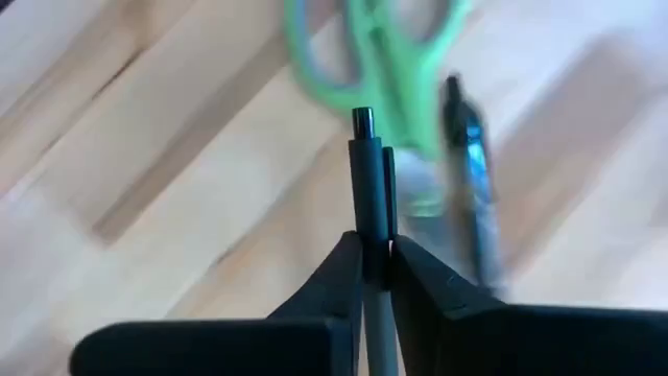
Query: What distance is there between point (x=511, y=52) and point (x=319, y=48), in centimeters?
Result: 8cm
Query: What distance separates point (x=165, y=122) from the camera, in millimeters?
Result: 142mm
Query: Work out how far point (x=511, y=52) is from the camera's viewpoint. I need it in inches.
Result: 6in
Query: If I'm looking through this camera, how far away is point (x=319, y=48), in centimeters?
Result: 14cm
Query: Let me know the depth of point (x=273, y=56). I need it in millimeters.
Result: 143mm
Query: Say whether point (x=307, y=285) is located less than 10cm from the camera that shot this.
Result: yes
